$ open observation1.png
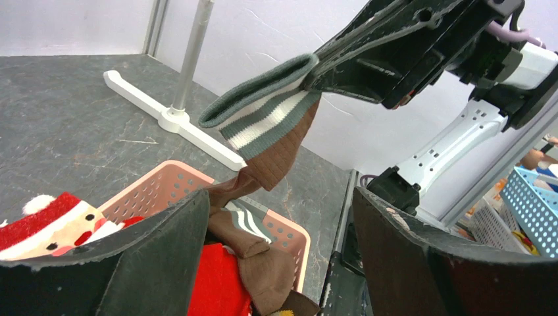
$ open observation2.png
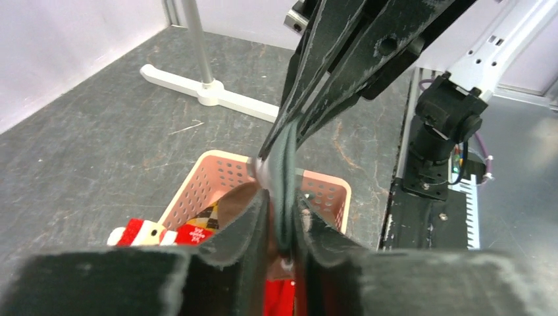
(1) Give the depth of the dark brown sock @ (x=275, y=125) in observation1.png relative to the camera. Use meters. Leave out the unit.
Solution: 0.172
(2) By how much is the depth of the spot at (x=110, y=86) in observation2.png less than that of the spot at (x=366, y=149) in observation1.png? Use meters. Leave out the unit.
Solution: 0.166
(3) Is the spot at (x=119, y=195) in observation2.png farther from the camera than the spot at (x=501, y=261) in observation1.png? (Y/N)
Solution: Y
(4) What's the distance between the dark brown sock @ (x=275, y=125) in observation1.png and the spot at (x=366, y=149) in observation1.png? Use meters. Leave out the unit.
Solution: 0.683
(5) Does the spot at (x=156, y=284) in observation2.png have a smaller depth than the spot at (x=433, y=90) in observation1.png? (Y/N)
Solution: Y
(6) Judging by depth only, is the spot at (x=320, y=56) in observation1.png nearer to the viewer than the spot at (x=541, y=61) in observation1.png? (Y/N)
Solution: Y
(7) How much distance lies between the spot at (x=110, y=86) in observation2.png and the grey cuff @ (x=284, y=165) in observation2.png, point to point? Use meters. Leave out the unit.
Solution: 0.669
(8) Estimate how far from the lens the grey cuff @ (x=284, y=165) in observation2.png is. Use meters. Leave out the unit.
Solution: 0.132
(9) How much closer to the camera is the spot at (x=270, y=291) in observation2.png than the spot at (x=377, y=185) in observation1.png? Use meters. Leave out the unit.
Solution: 0.220
